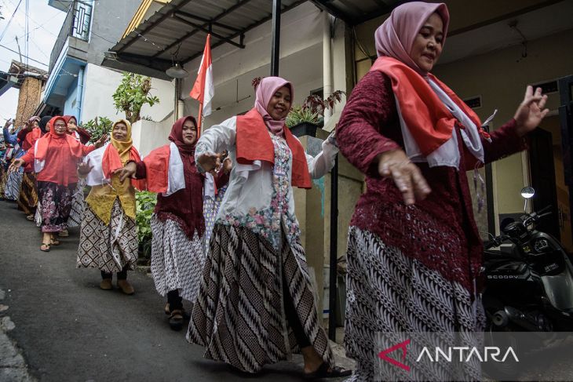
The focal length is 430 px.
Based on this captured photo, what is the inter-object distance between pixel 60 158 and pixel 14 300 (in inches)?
124

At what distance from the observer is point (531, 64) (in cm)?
609

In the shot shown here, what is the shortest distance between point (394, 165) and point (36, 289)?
422 centimetres

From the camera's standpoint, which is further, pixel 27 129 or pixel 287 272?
pixel 27 129

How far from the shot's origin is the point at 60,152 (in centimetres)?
647

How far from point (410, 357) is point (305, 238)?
252 centimetres

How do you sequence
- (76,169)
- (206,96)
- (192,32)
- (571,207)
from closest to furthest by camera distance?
1. (571,207)
2. (206,96)
3. (76,169)
4. (192,32)

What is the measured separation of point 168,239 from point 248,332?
1.49 m

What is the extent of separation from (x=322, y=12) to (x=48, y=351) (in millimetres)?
5852

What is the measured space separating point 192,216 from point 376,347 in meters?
2.73

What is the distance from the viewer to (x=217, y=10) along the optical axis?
24.0 feet

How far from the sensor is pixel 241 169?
2.72m

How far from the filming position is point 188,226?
388cm

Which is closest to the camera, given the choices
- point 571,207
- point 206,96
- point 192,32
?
point 571,207

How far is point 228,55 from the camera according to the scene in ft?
28.6

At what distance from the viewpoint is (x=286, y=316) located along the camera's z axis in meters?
2.79

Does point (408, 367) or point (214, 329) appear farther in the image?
point (214, 329)

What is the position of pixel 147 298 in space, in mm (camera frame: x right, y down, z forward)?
(-1468, 1139, 4578)

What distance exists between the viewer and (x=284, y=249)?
279 cm

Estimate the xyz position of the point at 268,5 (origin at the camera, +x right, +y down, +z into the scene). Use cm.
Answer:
(-31, -309, 721)

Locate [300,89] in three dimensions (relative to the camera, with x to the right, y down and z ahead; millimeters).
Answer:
(271, -2015, 8531)

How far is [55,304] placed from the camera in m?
3.84

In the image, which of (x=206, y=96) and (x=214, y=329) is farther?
(x=206, y=96)
